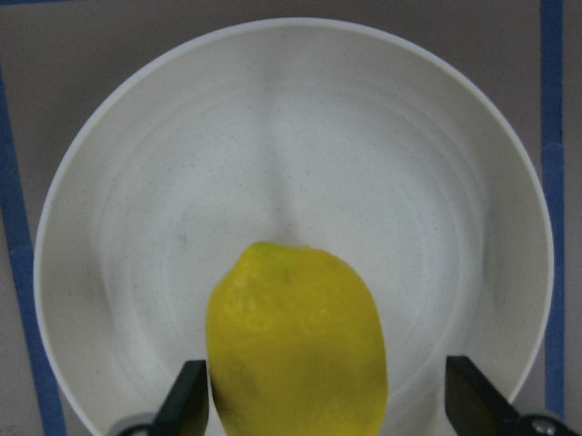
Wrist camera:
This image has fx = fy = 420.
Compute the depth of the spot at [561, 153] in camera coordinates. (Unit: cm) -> It's about 18.7 cm away.
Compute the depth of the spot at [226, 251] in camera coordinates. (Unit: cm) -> It's about 18.0 cm away.
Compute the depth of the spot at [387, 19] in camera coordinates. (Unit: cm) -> It's about 17.3 cm away.
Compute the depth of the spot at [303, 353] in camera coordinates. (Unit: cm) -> It's about 12.5 cm away.
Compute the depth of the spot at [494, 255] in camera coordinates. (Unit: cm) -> It's about 18.0 cm away.
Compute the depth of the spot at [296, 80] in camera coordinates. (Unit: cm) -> It's about 16.6 cm away.
